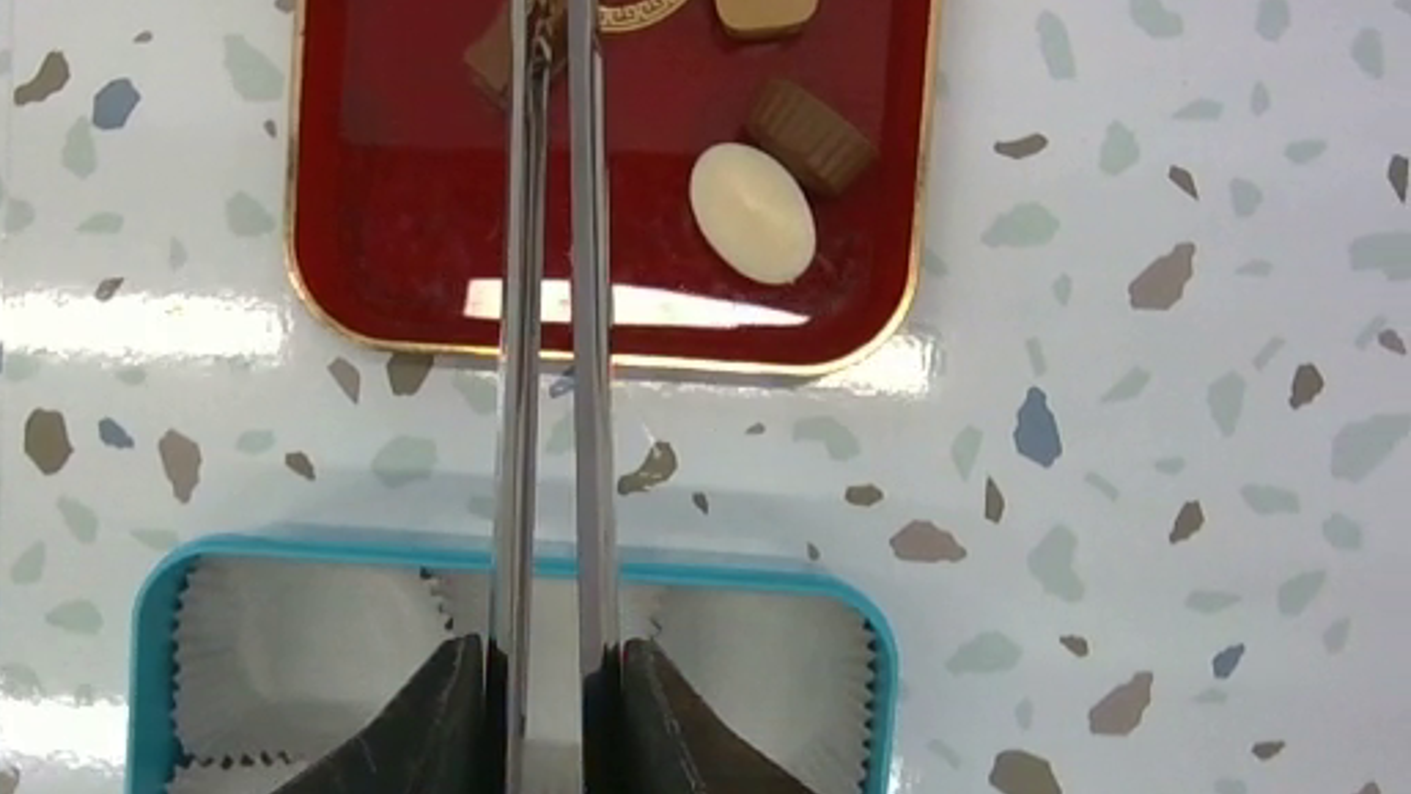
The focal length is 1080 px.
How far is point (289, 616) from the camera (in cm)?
30.9
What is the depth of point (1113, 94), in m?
0.294
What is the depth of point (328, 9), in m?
0.296
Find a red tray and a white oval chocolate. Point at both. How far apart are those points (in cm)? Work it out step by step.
Red tray: pixel (396, 149), depth ≈ 30.2 cm
White oval chocolate: pixel (750, 210), depth ≈ 27.9 cm
Offset in the image plane ≈ 9.8 cm
Depth offset = 30.2 - 27.9 = 2.3 cm
Straight-line distance = √(offset in the image plane² + depth offset²) = √(9.8² + 2.3²) = 10.1 cm
